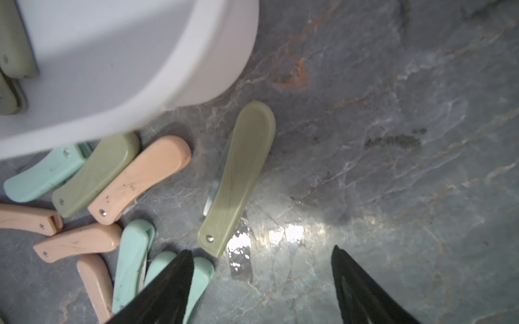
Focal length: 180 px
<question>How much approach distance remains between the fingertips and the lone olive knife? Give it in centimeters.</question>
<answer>Still 3.4cm.</answer>
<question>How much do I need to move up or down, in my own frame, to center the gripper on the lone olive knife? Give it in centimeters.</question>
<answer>Nudge it 2.5cm up.</answer>
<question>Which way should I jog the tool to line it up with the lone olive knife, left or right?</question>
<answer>Easy: left.</answer>
